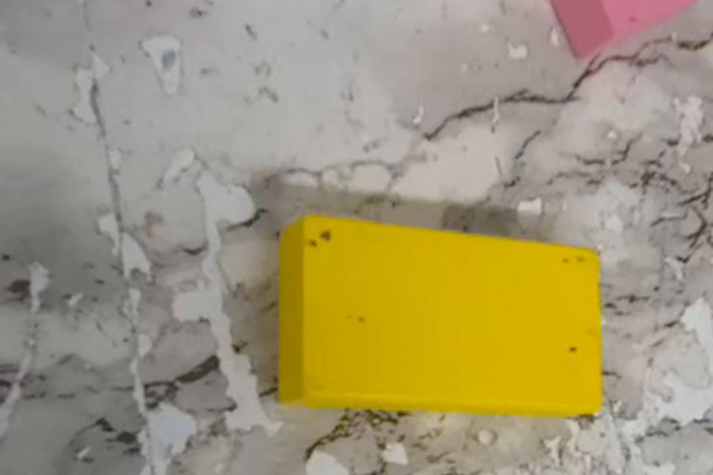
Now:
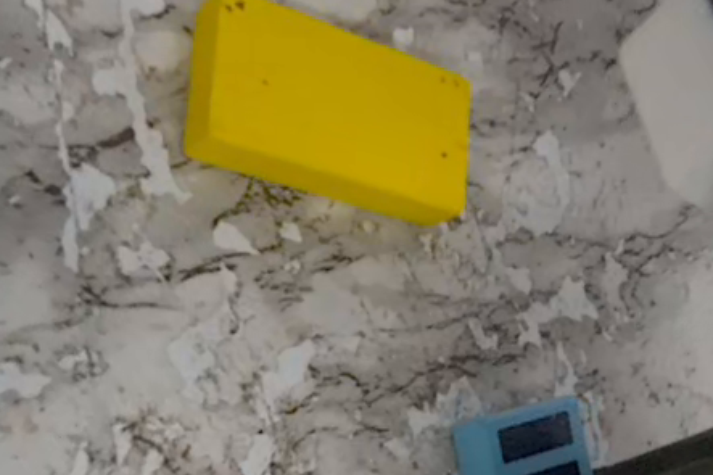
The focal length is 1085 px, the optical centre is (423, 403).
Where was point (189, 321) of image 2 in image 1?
out of view
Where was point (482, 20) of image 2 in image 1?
[622, 179]
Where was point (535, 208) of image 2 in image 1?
[682, 392]
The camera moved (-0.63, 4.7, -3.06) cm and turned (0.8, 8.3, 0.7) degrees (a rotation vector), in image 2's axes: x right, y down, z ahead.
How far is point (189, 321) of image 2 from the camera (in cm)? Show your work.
Same point in image 1: out of view, so can't triangulate
Depth: about 22.0 cm
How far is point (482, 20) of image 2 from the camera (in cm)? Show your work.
Same point in image 1: (622, 179)
Lens distortion: small, but non-square pixels can throw off triangulation
Depth: about 27.0 cm
